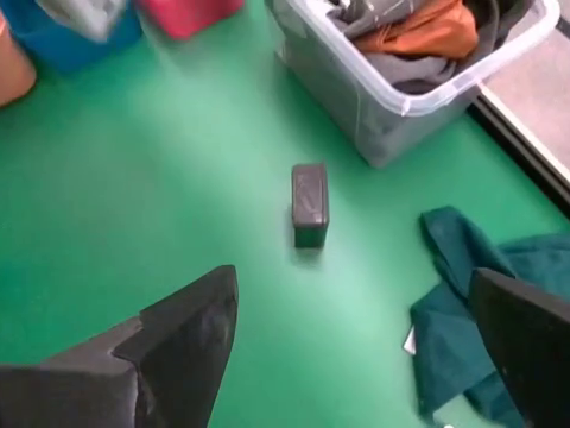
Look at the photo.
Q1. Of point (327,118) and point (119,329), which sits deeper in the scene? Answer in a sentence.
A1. Of point (327,118) and point (119,329), the camera is farther from point (327,118).

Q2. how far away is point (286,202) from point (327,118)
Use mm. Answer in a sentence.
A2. The distance of point (327,118) from point (286,202) is about 116mm.

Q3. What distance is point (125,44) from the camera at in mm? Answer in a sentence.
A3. Point (125,44) sits 491mm from the camera.

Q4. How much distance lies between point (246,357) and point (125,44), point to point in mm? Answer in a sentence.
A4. As the crow flies, point (246,357) to point (125,44) is 398mm.

